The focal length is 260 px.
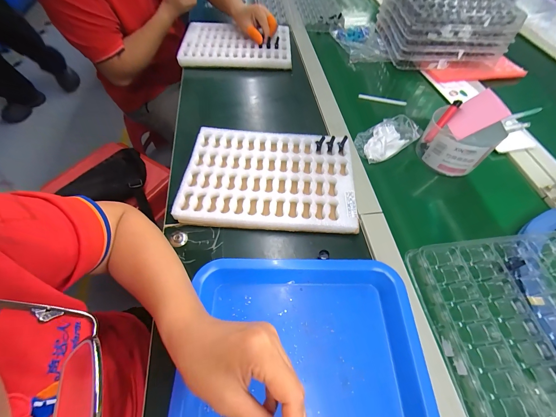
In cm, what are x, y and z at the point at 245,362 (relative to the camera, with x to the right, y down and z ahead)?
(-2.3, 11.2, 18.7)

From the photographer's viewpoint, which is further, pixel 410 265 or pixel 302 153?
pixel 302 153

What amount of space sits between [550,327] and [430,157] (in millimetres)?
290

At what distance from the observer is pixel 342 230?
0.38 m

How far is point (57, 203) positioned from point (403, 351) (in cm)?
40.5

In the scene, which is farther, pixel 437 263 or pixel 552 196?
pixel 552 196

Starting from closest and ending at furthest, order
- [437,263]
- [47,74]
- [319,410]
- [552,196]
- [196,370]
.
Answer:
1. [196,370]
2. [319,410]
3. [437,263]
4. [552,196]
5. [47,74]

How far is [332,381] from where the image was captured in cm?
28.9

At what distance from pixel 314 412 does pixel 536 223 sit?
17.06 inches

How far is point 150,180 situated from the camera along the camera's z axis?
72.5cm

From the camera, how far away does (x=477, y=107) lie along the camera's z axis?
43.8cm

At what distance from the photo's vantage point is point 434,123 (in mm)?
454

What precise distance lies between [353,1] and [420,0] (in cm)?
45.5

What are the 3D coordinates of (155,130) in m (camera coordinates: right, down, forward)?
(-0.484, -0.310, 1.021)

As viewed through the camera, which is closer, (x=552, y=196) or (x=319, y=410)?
(x=319, y=410)

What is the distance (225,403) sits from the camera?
189mm

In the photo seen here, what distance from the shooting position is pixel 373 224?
0.43m

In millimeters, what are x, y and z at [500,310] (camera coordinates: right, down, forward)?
(277, 126, 321)

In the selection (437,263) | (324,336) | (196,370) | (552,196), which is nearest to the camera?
(196,370)

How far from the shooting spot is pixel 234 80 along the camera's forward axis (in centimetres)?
61.5

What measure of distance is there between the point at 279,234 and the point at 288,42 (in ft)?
1.72

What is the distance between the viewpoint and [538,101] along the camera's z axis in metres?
0.66

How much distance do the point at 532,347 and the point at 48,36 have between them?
7.827 feet
